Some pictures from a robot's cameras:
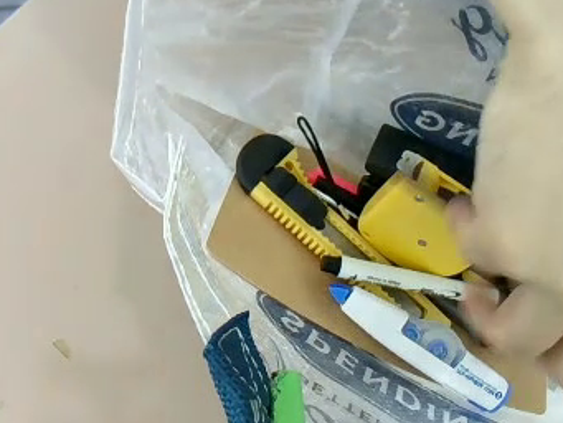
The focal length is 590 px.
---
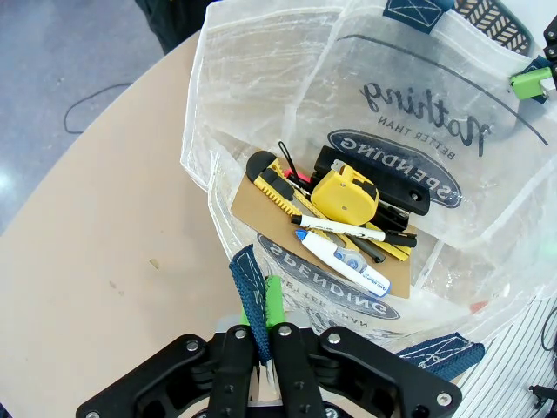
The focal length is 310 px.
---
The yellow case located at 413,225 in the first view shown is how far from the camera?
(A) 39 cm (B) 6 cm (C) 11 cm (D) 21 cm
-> D
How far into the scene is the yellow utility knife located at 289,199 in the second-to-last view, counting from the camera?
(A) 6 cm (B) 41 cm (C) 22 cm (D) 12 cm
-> C
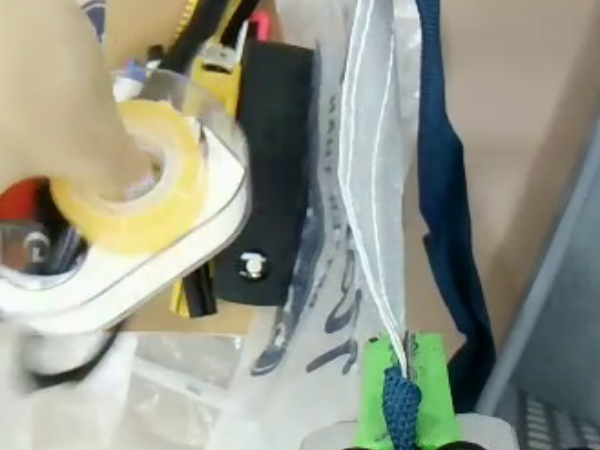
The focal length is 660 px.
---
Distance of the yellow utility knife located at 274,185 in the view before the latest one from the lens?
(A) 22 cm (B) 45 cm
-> A
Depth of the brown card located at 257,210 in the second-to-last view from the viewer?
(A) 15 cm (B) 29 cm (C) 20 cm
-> C
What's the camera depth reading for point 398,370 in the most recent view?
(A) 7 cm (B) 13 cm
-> B
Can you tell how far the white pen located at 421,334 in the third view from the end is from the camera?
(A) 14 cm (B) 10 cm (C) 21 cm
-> C
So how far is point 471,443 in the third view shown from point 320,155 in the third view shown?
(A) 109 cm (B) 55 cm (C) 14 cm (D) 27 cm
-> C
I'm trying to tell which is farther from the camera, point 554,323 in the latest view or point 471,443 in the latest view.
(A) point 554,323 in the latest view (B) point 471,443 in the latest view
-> A
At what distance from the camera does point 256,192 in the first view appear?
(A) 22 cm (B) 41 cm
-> A
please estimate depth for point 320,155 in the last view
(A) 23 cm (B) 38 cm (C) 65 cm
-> A
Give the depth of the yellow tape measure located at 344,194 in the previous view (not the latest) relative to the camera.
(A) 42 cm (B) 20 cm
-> B
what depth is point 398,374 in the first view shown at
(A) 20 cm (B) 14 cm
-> A
